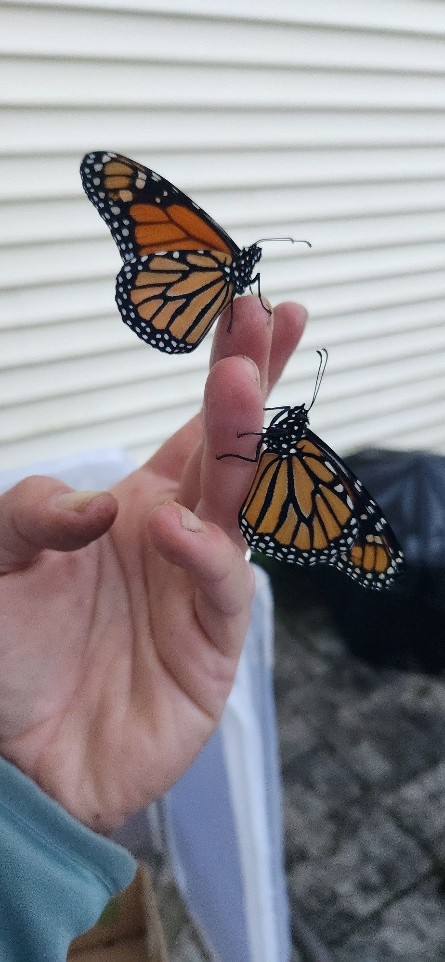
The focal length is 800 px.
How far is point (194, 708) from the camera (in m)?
0.22
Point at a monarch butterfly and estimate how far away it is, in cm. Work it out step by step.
Pixel: (315, 505)
Endpoints: (255, 432), (380, 588)
Size in the image = √((380 - 255)² + (588 - 432)²) = 200 px
Real size ≈ 5.3 cm
Depth = focal length · real size / size in the image = 800 · 5.3 / 200 = 21.2 cm
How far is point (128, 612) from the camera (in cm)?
24.4
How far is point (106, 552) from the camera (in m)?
0.26
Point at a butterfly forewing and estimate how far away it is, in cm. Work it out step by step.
Pixel: (147, 208)
Endpoints: (80, 168), (232, 255)
Size in the image = √((232 - 80)² + (255 - 168)²) = 175 px
Real size ≈ 5.0 cm
Depth = focal length · real size / size in the image = 800 · 5.0 / 175 = 22.9 cm
